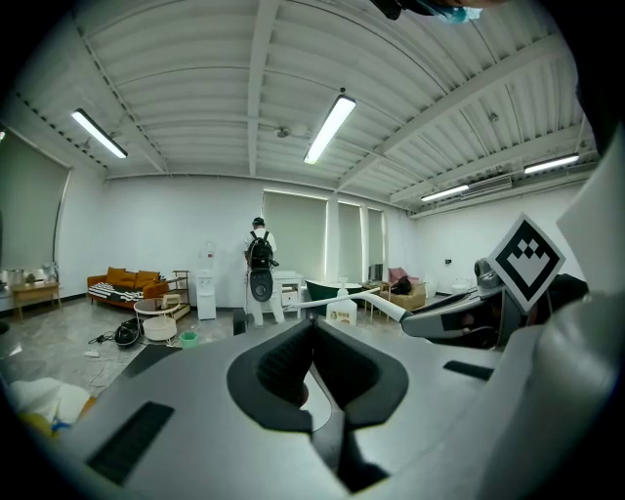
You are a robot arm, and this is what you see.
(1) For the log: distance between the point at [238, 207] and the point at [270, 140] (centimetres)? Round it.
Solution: Around 152 cm.
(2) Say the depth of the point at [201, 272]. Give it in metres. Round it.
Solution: Somewhere near 2.17 m.
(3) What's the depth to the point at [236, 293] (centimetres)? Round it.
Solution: 277 cm, roughly.
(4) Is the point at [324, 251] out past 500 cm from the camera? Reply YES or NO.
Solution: NO.
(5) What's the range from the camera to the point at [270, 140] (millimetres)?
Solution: Its depth is about 2096 mm.
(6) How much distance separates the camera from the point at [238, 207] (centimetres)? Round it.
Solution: Estimated at 292 cm.
